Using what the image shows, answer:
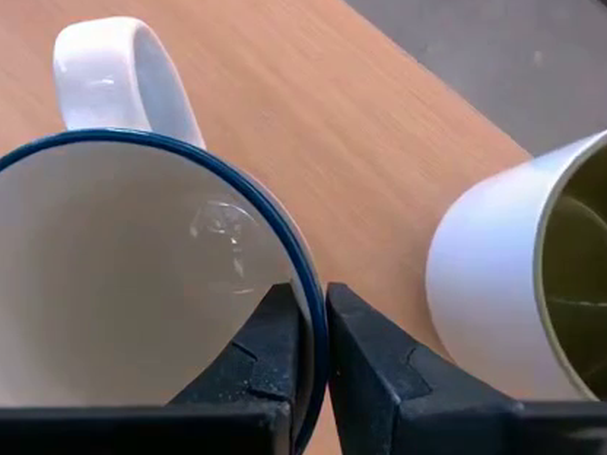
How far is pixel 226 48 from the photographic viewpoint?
236mm

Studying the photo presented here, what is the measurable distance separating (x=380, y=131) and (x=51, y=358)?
0.596 ft

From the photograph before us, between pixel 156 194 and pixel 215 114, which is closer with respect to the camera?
pixel 156 194

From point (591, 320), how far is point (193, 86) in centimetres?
21.2

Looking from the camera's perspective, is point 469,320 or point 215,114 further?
point 215,114

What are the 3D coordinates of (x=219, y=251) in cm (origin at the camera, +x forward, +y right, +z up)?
(9.7, -1.7, -0.5)

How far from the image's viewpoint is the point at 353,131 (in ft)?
0.77

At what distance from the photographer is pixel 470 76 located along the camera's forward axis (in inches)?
44.56

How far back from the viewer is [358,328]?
3.25 inches

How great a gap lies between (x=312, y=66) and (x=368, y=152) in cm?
5.2

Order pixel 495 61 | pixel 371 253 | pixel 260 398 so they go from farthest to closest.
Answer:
pixel 495 61
pixel 371 253
pixel 260 398

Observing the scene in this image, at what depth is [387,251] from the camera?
22.6cm

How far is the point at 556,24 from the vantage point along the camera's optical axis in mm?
1165

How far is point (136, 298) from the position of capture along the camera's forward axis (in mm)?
98

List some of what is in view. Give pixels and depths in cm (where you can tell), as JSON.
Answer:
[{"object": "handle", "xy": [126, 70]}, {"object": "olive-green-inside mug", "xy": [569, 261], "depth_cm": 21.4}]

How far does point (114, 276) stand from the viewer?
9.7cm

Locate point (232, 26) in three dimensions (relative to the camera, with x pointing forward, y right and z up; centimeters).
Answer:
(23.8, -3.6, 10.1)

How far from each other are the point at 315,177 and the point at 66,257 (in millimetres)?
148
